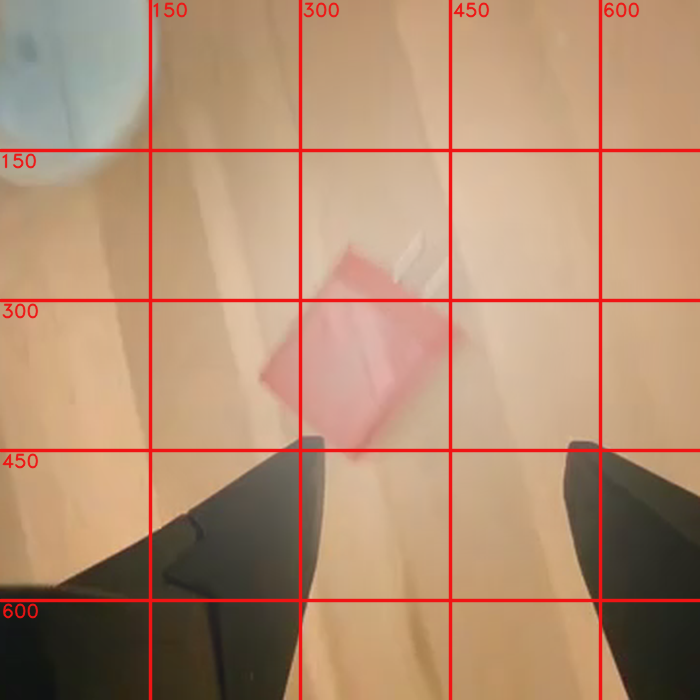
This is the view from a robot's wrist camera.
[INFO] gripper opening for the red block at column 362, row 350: 4.5 cm
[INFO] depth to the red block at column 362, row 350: 20.3 cm
